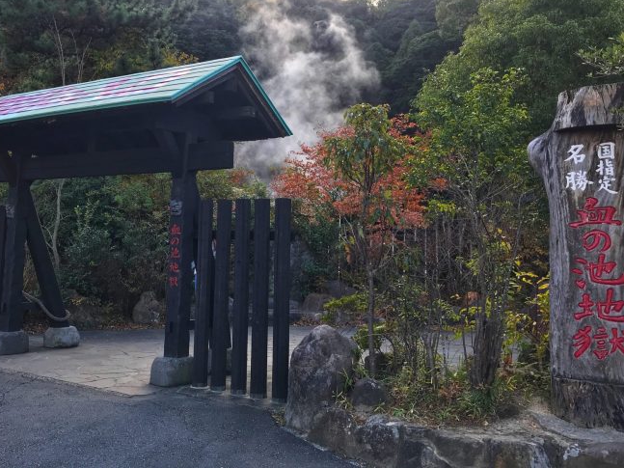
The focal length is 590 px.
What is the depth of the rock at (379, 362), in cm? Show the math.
Endpoints: (363, 361), (389, 361)
Actual size ≈ 21.8 cm
Apparent size = 389 − 363 = 26 px
Depth = focal length × actual size ÷ apparent size = 590 × 21.8 ÷ 26 = 494.7 cm
